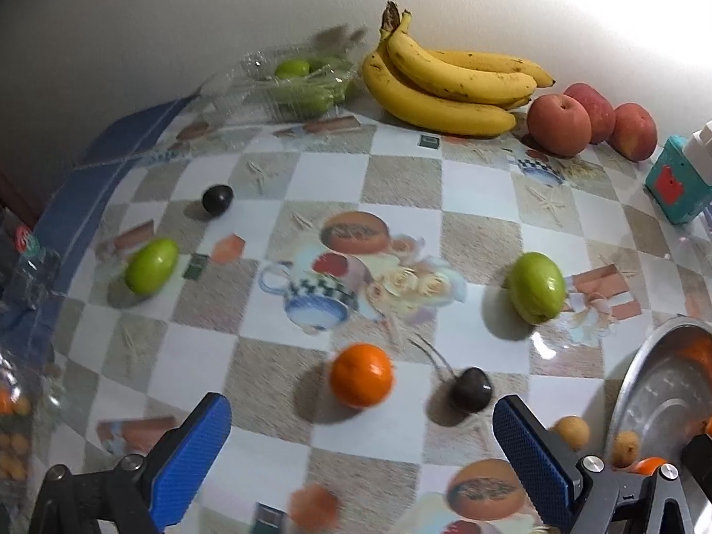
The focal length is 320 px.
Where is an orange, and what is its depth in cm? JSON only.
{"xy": [360, 377], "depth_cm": 16.2}
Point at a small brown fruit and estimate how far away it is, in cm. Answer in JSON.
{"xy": [572, 429], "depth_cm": 14.6}
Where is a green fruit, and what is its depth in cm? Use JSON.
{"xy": [535, 278], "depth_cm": 17.5}
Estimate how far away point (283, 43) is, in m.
0.330
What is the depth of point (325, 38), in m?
0.320
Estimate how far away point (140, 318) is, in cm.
22.4
